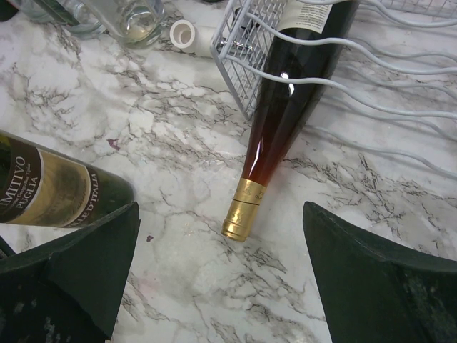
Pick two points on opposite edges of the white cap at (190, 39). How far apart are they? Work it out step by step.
Real span ≈ 3.3 cm
Edge pixels: (187, 52), (195, 26)
Apparent span = √((195 - 187)² + (52 - 26)²) = 27 px
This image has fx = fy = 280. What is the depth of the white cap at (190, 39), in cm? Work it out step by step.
Depth = focal length × real span / apparent span = 280 × 3.3 / 27 = 34.2 cm
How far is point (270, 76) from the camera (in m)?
0.242
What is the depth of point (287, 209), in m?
0.320
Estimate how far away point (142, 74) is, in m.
0.412
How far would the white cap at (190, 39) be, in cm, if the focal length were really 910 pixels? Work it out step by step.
Depth = focal length × real span / apparent span = 910 × 3.3 / 27 = 111.2 cm
